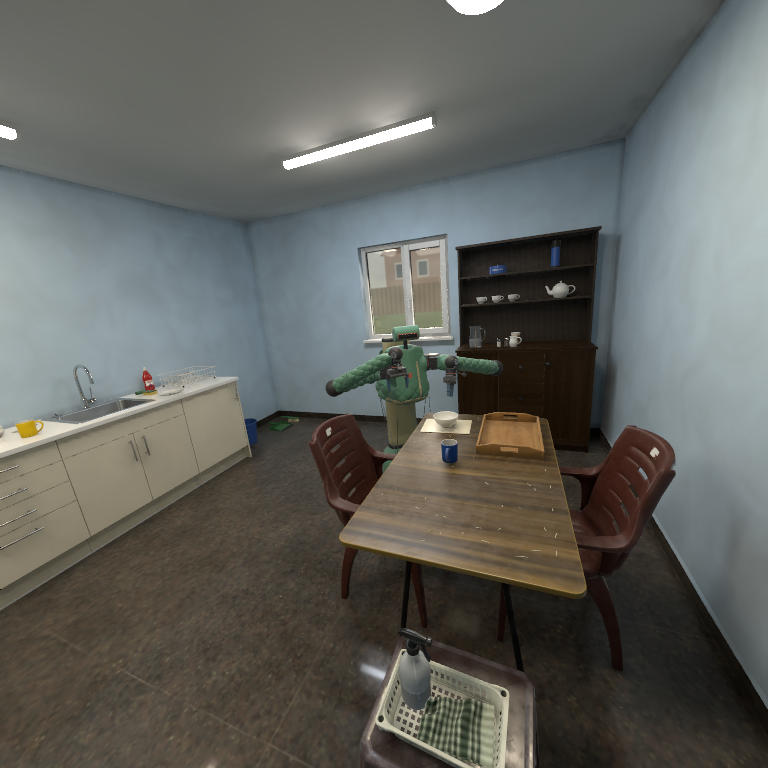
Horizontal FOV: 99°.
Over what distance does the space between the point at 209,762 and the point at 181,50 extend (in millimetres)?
2820

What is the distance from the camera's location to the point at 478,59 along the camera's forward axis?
63.81 inches

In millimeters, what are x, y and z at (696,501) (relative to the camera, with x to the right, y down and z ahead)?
(1508, 567, 1564)

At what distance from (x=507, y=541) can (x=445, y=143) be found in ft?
9.069

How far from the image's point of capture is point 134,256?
2.993 m

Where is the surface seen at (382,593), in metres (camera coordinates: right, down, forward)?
(-0.008, 1.142, 1.766)

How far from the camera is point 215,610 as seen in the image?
69.10 inches

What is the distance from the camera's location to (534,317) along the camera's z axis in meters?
3.251

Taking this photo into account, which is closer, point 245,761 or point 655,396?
point 245,761

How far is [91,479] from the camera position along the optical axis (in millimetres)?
2222

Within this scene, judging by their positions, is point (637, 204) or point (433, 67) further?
point (637, 204)

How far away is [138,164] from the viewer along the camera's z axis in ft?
7.816

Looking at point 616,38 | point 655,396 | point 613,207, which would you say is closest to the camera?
point 616,38

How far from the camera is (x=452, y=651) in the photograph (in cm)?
97.7

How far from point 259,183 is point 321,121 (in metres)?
1.175

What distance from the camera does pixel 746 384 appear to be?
4.060 ft

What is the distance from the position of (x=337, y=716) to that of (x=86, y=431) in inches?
89.51

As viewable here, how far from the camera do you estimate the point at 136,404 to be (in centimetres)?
272.7

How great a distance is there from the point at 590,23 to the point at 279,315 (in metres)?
3.822

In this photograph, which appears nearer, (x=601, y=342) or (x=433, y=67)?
(x=433, y=67)

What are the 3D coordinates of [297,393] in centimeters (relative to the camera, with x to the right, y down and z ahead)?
(-123.7, 13.6, 463.6)

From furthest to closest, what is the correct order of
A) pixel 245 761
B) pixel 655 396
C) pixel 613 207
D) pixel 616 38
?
pixel 613 207
pixel 655 396
pixel 616 38
pixel 245 761

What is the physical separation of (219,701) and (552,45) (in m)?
3.320
